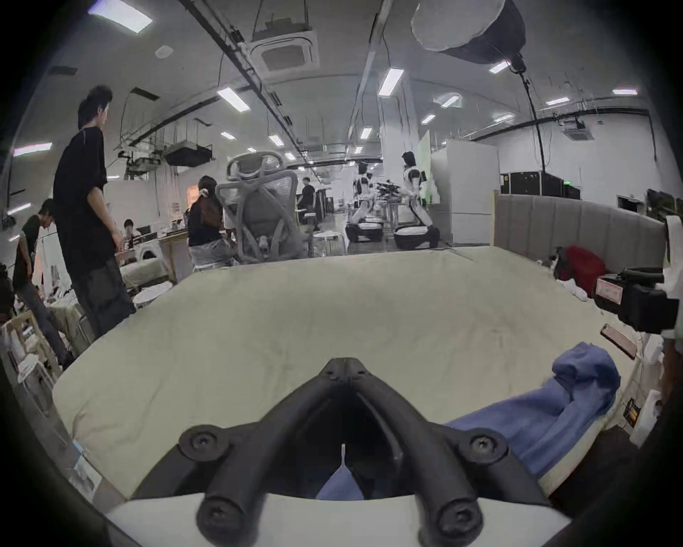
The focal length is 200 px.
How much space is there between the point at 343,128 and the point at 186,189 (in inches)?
242.23

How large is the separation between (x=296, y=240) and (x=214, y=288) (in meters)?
0.668

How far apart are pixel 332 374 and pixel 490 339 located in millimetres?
437

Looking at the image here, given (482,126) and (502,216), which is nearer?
(502,216)

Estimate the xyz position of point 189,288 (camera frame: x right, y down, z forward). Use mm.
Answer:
(-750, 71, 816)

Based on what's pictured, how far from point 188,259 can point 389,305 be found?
274.9 centimetres

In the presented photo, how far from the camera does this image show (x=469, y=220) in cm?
280.4

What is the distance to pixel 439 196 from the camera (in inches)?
124.79

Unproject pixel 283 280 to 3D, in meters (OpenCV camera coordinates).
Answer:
(-0.244, 0.024, 0.825)

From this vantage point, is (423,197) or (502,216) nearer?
(502,216)

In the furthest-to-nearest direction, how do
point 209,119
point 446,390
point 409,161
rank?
point 209,119, point 409,161, point 446,390

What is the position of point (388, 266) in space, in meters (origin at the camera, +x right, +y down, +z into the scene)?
(0.207, -0.036, 0.884)

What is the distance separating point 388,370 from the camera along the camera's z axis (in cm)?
33.1

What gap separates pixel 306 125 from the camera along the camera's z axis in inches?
242.61

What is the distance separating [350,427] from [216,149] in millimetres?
8245

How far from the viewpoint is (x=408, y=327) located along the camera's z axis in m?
0.446

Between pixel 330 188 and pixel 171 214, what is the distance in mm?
5790

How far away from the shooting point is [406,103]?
439.7cm

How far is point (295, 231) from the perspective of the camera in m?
1.304

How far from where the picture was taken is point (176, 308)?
2.005ft

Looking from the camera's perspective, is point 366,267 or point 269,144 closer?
point 366,267

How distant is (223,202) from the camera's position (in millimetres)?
1062

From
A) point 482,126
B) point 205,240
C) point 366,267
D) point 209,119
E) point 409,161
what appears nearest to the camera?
point 366,267
